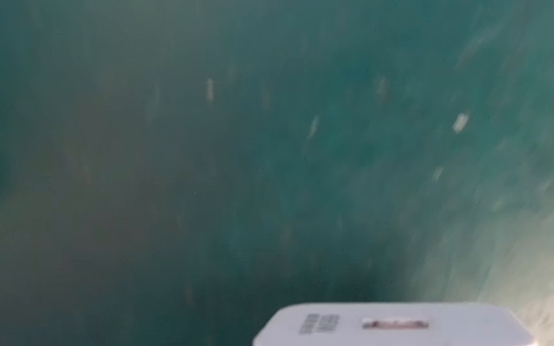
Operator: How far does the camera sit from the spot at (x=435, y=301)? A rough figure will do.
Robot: About 12 cm
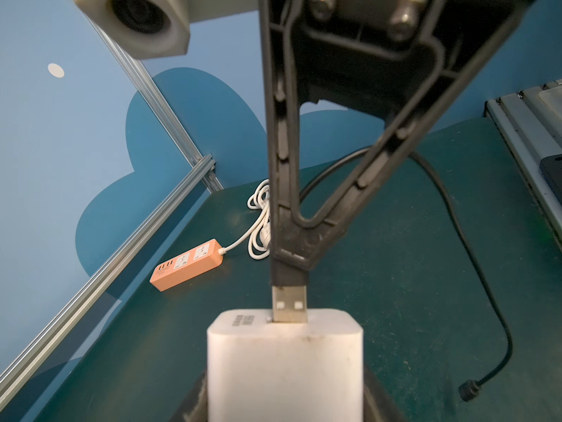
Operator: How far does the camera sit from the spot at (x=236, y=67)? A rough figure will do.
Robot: About 54 cm
